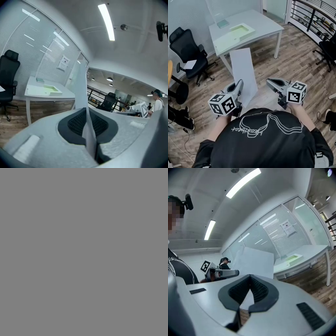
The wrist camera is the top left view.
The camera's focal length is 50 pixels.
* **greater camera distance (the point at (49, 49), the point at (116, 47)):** point at (116, 47)
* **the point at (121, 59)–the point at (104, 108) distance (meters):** 2.48
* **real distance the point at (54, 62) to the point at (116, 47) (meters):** 3.19
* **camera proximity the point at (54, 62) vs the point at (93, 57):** point at (54, 62)
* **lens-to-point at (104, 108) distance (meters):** 1.85
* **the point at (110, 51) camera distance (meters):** 2.38
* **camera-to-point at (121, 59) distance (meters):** 1.97
